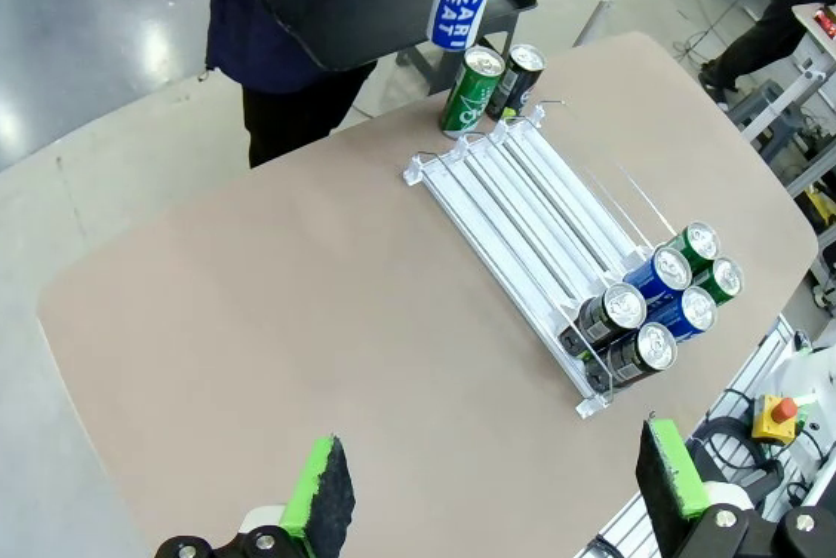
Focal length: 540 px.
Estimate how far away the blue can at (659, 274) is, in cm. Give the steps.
Physical span ~ 4.8 cm
Edges: (648, 261), (676, 294)
Apparent span = sqrt((676 - 648)**2 + (294 - 261)**2) = 43 px
Distance = focal length * physical span / apparent span = 540 * 4.8 / 43 = 60.3 cm
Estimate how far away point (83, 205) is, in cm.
138.6
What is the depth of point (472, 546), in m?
0.52
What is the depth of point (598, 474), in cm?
59.6
